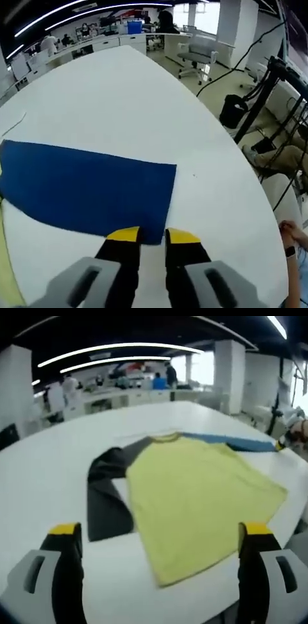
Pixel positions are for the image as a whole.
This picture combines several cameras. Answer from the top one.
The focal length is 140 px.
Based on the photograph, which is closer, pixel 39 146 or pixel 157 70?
pixel 39 146

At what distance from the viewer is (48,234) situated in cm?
10.6

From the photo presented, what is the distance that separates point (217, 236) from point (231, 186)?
63 millimetres

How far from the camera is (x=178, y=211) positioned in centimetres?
12.9

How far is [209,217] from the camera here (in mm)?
124

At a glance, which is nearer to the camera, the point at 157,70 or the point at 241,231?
the point at 241,231

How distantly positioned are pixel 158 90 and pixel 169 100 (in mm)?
45

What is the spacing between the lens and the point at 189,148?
0.175 metres

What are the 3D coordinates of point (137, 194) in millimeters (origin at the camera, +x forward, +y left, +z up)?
(139, 18, -43)

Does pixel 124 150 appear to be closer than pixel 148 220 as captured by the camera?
No

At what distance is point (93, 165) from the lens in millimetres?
160

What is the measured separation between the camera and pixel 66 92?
296mm

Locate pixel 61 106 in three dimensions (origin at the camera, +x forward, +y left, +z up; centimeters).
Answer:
(25.4, 21.9, 11.9)

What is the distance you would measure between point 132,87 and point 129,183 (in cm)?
22.4

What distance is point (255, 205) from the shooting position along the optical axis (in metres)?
0.127

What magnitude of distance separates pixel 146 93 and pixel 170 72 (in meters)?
2.264

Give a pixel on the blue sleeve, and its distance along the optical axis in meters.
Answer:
(84, 189), 0.141 meters

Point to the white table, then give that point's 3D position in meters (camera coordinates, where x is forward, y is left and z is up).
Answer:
[126, 102], at (0.238, 0.052, 0.097)

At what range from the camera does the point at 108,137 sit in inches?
7.41
